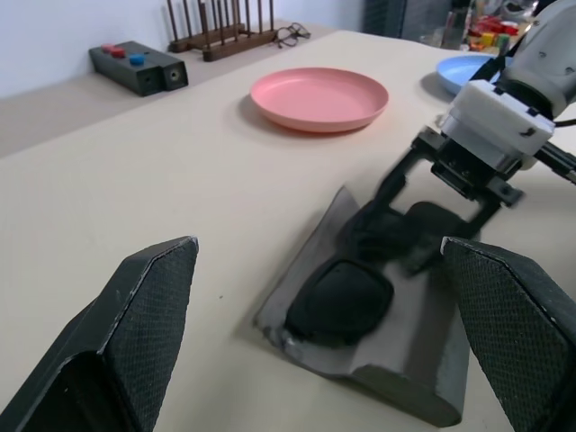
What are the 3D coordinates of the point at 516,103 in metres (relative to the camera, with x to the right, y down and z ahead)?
(0.134, -0.068, 0.207)

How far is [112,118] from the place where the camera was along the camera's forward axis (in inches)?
18.88

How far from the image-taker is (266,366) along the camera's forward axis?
0.21 metres

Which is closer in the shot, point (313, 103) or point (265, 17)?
point (313, 103)

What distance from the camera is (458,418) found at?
0.575 ft

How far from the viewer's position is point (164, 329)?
0.08 meters

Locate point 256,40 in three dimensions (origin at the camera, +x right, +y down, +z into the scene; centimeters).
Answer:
(-6.7, -37.2, 73.2)

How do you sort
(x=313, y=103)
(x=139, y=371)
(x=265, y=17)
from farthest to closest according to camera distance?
(x=265, y=17) → (x=313, y=103) → (x=139, y=371)

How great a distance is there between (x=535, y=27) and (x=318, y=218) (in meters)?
0.20

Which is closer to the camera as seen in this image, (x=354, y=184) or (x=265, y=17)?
(x=354, y=184)

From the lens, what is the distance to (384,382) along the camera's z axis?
0.615 feet

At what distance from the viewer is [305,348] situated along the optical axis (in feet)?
0.70

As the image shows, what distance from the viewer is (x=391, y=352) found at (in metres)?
0.19

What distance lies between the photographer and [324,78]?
21.67 inches

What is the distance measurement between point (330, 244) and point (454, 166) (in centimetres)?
10.6

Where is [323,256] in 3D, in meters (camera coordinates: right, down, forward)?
(0.027, 0.029, 0.271)

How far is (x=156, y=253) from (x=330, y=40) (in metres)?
0.81

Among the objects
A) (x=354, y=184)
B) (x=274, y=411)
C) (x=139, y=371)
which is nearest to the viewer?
(x=139, y=371)

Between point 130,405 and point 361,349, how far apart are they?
16.1 centimetres

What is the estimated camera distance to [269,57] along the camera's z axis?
0.69 m

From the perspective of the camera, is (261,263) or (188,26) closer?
(261,263)

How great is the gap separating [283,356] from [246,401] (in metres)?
0.03

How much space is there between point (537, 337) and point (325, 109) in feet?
1.49
